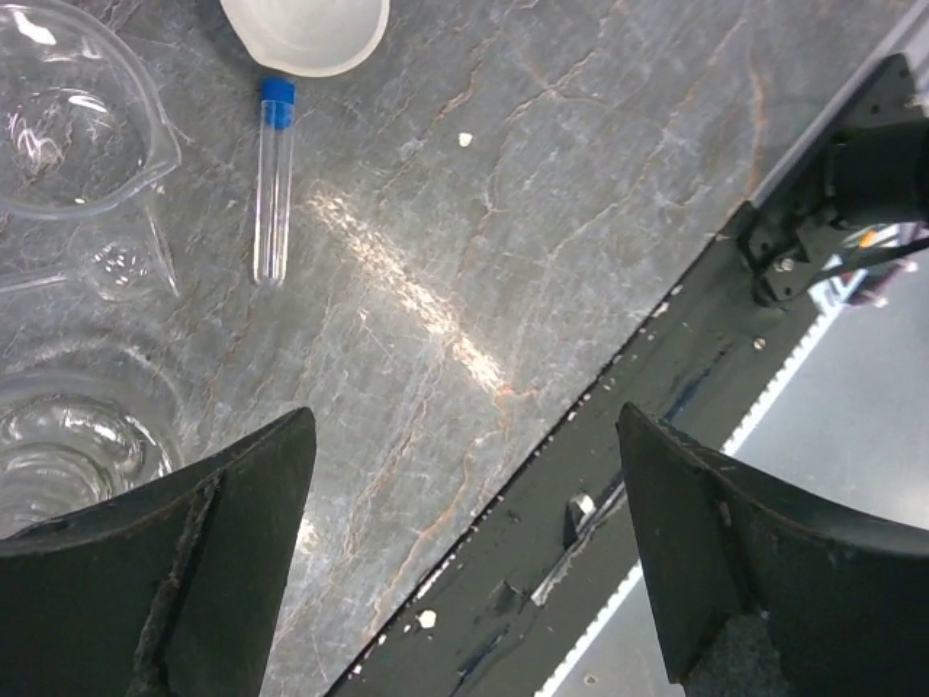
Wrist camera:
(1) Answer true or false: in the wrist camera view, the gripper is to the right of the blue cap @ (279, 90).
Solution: true
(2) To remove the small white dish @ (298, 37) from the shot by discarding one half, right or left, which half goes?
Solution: left
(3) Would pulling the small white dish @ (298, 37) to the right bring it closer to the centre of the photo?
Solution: yes
